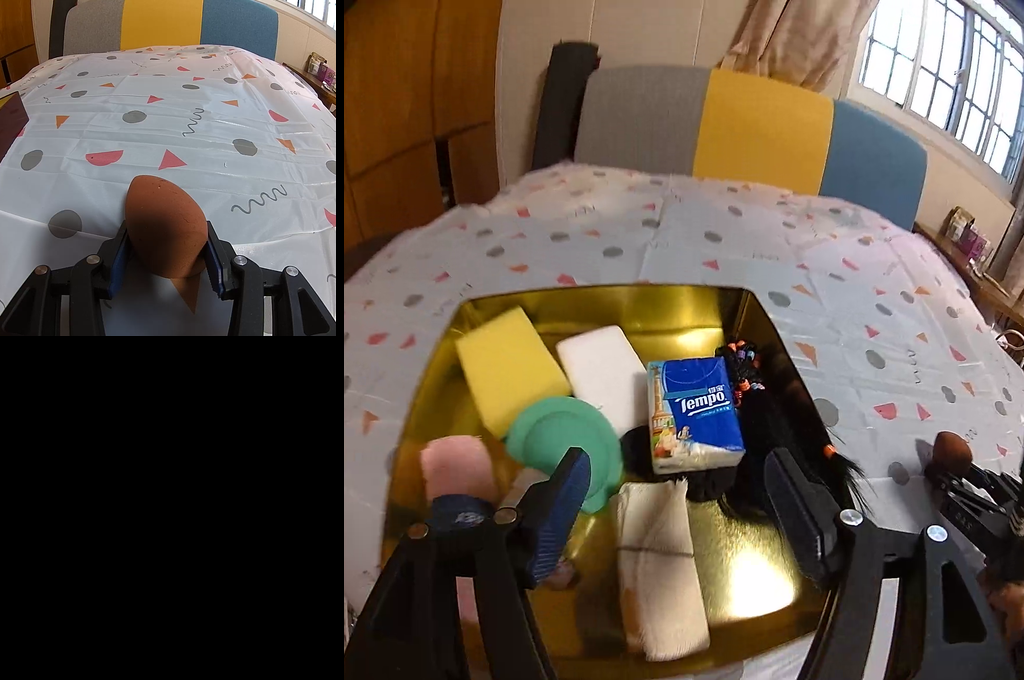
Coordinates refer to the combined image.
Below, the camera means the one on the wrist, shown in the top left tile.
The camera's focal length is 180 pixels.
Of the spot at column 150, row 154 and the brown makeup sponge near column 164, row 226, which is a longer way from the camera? spot at column 150, row 154
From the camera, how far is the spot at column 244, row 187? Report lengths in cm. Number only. 15.3
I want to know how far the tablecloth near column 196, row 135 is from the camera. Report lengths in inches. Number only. 7.9
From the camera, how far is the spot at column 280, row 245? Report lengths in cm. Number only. 11.3
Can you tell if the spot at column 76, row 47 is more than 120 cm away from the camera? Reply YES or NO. NO
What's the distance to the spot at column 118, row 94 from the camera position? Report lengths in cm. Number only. 27.0
